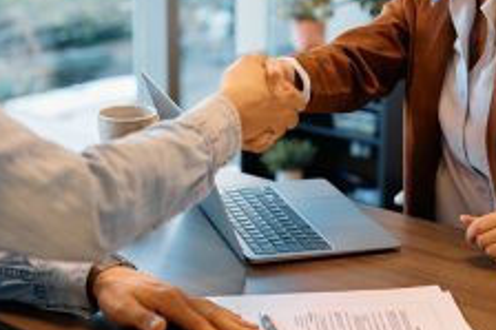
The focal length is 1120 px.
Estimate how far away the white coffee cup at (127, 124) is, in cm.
155.3
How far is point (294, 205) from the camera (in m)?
1.582
